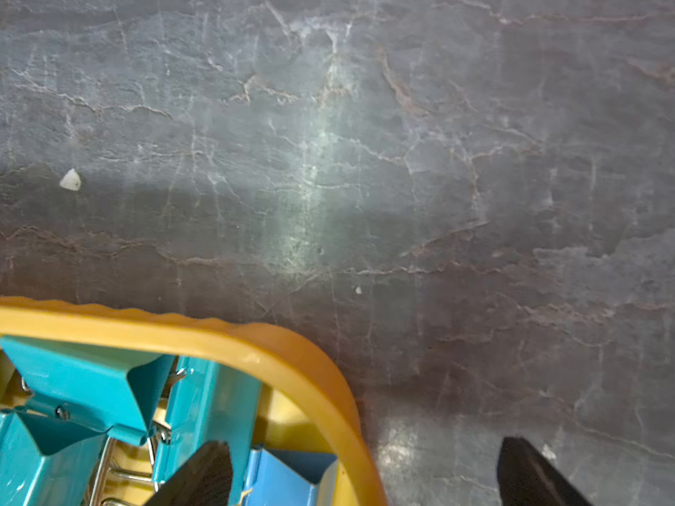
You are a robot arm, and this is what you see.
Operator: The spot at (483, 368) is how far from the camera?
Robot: About 14 cm from the camera.
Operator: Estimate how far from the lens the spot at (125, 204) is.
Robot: Its depth is about 16 cm.
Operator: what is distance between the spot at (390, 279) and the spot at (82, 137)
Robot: About 14 cm, straight-line.
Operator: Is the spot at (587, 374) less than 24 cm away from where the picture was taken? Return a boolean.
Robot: true
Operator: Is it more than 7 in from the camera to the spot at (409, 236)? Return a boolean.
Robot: false
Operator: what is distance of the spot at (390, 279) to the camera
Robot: About 14 cm from the camera.
